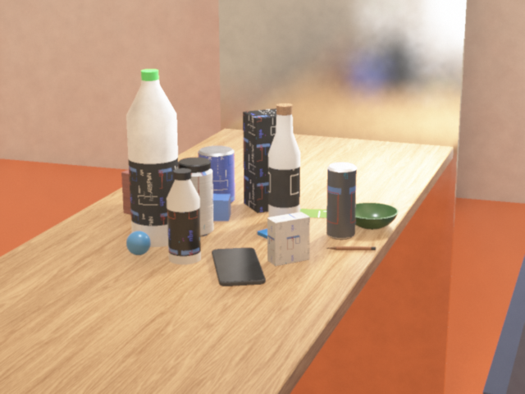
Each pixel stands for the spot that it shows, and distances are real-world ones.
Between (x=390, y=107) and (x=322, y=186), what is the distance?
451mm

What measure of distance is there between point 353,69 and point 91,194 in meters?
2.917

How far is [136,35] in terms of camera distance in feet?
17.521

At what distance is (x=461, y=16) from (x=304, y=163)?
52.0 cm

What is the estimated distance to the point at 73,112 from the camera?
18.368ft

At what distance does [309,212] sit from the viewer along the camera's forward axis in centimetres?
192.3

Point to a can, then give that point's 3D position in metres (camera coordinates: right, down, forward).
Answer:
(341, 200), at (0.142, 0.007, 1.743)

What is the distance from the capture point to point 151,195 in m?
1.709

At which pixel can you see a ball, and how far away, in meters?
[138,243], 1.674 meters

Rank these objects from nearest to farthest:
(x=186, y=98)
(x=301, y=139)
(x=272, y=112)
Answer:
(x=272, y=112), (x=301, y=139), (x=186, y=98)

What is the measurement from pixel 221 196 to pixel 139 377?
2.197 ft

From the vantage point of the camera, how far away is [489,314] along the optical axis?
3.635 metres

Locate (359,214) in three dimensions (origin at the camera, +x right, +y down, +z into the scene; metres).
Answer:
(0.188, 0.034, 1.872)

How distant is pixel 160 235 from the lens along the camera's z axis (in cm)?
173.3

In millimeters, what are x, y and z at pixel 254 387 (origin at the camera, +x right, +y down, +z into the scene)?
(-10, 244, 1239)

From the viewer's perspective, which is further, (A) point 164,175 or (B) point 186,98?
(B) point 186,98

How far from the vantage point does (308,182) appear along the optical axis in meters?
2.124

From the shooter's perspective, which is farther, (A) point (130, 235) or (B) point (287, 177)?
(B) point (287, 177)

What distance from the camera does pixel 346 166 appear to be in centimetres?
174.9
